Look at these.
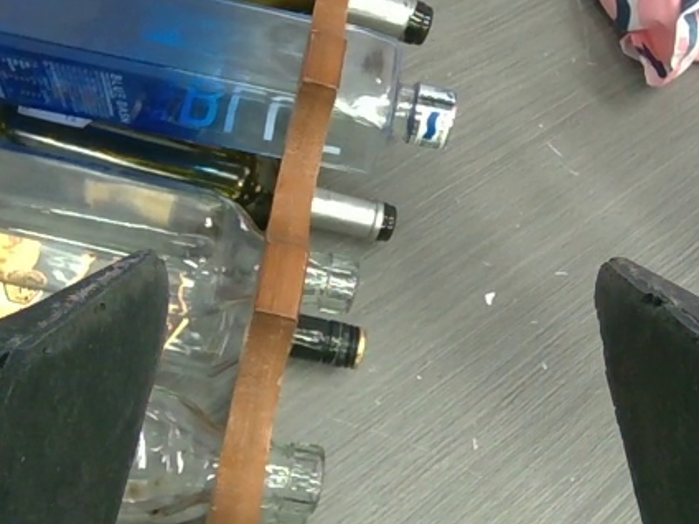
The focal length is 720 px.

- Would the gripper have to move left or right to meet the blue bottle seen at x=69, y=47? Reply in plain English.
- To center on the blue bottle seen at x=69, y=47, the arm must translate left.
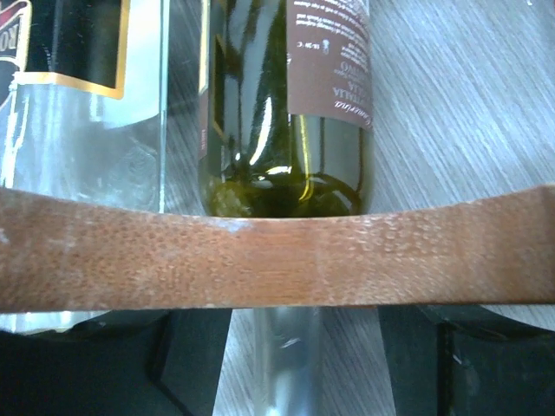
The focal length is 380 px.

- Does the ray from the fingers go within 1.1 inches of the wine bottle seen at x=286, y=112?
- No
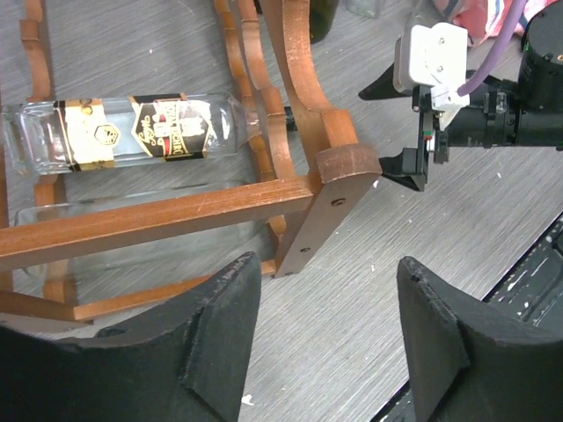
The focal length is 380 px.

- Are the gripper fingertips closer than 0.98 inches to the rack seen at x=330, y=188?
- No
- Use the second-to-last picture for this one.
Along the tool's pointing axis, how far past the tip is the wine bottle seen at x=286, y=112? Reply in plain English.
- Only counting the approach direction, the wine bottle seen at x=286, y=112 is forward of the fingertip plane by 1.1 inches.
